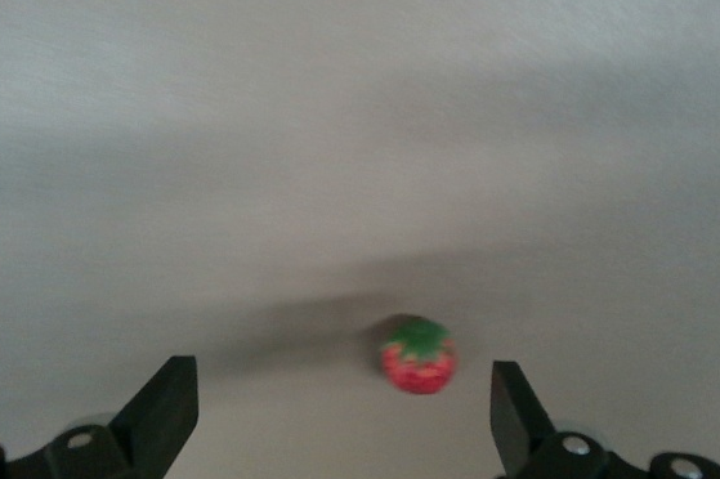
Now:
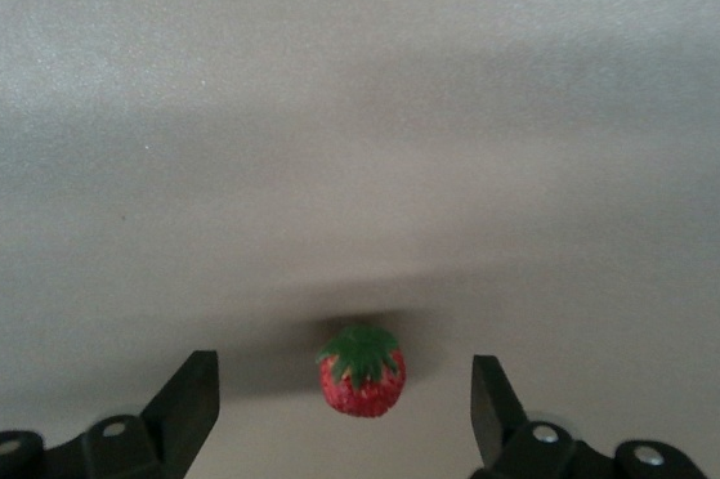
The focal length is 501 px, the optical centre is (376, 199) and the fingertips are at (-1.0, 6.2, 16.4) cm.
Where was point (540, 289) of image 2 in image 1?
[549, 278]
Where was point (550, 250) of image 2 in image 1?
[558, 241]
